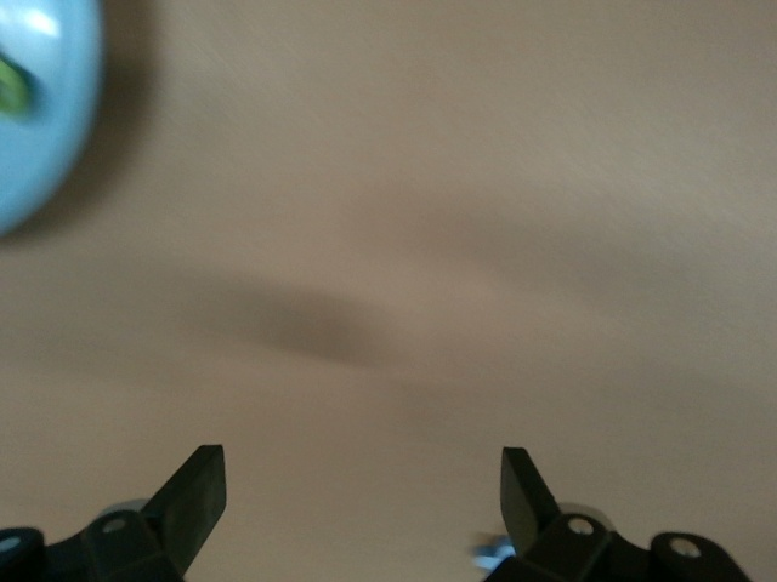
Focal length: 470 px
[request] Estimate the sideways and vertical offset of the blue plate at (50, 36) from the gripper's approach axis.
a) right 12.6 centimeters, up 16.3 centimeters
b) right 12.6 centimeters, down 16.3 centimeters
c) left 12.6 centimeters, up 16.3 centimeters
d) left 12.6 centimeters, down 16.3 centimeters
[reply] c
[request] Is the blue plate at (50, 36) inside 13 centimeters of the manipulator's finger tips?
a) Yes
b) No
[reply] b
